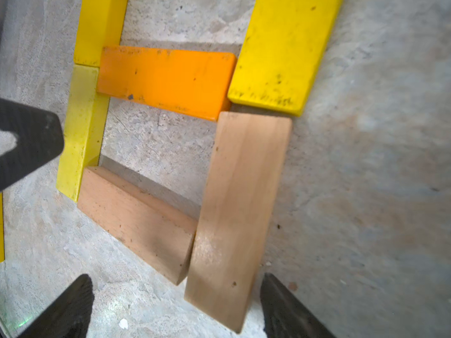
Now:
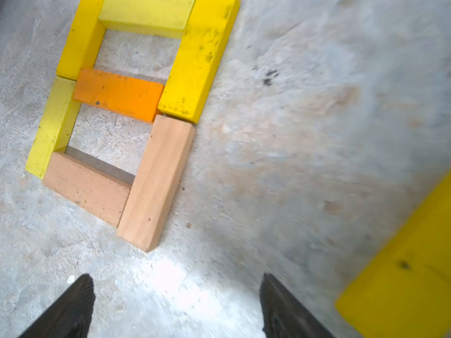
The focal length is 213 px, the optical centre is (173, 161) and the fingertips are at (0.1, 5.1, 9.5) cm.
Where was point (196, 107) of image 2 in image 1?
[307, 89]
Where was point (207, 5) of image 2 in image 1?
out of view
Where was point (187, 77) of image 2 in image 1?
[284, 33]
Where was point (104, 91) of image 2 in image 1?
[138, 77]
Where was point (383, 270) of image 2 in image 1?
out of view
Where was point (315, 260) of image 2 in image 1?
out of view
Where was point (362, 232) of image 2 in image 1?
out of view
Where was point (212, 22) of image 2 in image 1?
out of view
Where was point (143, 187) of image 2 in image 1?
[216, 232]
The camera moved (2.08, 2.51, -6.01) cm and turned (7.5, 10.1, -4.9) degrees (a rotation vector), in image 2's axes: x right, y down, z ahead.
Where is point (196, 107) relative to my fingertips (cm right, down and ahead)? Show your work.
Match in image 1: (307, 89)
Lens distortion: small
Corrected for the turn = (307, 89) rotated by (-7.5, -10.1, 4.9) degrees = (260, 132)
Parallax in x = 260 − 196 = 64 px
Pixels from centre = 260 − 173 = 87 px
Depth = (focal length × move right − pixels from centre × move ahead) / parallax = (213 × 2.08 − 87 × (-6.01)) / 64 = (443.04 − (-522.87)) / 64 = 965.91 / 64 = 15.1 cm
Right of the camera ≈ 1.6 cm
Down from the camera ≈ -3.6 cm
From the fingertips = (right, down, depth) − fingertips = (1.6, -3.6, 15.1) − (0.1, 5.1, 9.5) = (1.5, -8.7, 5.6) cm
Is that point where the fingertips would close? no
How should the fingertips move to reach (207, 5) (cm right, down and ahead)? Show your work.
Match in image 1: out of view, so can't triangulate
Depth ≈ 15.7 cm
Right of the camera ≈ 2.5 cm
Down from the camera ≈ -10.7 cm
From the fingertips = (right, down, depth) − fingertips = (2.5, -10.7, 15.7) − (0.1, 5.1, 9.5) = (2.4, -15.8, 6.2) cm
Is that point where the fingertips would close? no
